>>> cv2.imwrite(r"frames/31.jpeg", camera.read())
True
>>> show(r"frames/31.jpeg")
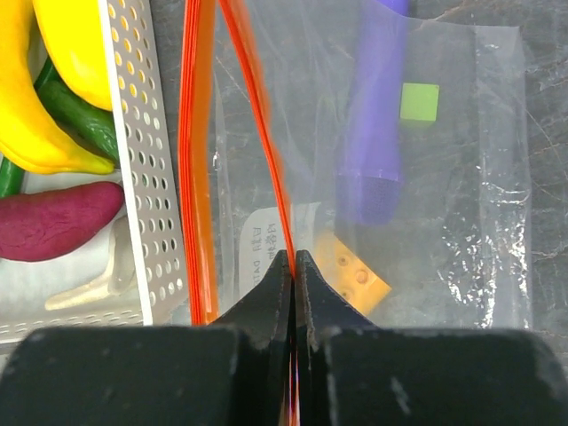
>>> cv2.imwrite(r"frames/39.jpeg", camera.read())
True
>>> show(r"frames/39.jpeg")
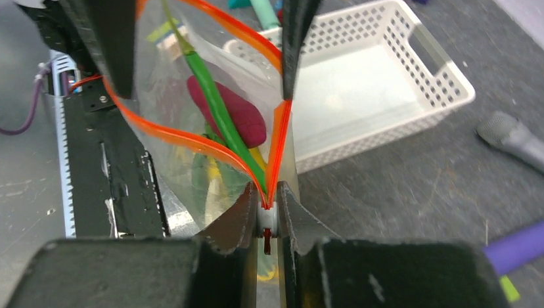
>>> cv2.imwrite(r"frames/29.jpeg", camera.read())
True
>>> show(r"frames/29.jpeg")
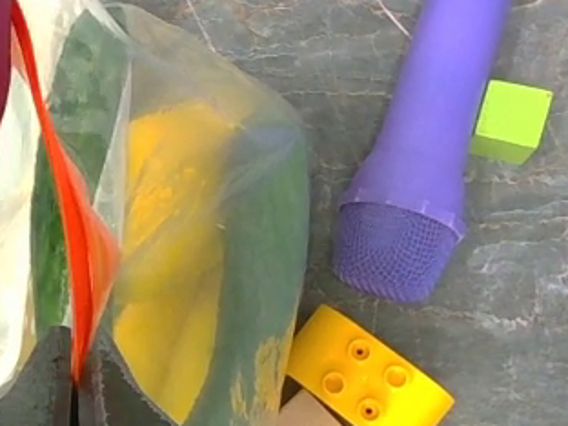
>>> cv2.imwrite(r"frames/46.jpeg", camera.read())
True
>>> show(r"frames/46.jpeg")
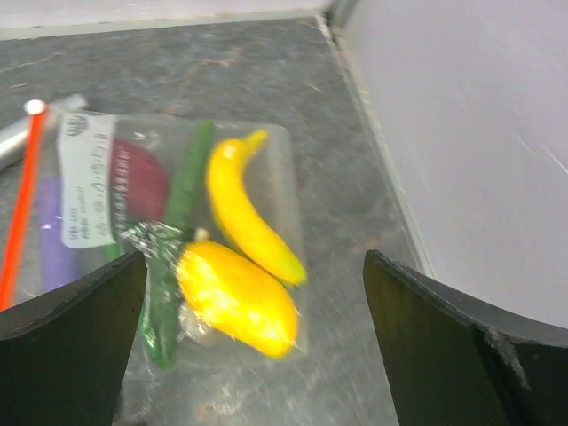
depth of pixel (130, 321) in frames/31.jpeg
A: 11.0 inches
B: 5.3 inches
A
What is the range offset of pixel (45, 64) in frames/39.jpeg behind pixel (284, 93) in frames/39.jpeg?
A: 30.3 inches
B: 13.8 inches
B
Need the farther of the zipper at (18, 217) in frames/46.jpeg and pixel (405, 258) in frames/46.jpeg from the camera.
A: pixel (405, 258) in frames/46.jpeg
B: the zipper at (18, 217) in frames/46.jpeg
A
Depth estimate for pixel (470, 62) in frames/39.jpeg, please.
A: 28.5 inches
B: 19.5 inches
B
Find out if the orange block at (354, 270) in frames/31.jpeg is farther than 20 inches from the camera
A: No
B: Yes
A
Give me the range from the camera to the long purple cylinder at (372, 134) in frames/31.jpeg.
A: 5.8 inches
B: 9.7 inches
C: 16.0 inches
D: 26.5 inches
B
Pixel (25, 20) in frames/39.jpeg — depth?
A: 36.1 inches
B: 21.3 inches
B
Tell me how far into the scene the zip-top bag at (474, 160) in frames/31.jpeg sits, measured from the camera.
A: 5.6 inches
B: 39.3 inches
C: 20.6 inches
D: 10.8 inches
D
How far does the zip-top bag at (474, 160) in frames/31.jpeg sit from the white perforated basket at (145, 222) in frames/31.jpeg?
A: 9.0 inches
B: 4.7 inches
A
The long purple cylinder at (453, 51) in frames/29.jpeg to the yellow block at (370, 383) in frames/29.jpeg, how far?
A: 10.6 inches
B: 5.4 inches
B
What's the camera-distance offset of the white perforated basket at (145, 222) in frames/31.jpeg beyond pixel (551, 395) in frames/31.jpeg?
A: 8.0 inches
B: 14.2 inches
A
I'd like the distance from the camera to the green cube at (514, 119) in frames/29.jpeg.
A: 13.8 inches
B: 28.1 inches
A
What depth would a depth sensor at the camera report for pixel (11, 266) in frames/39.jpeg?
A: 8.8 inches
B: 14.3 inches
B
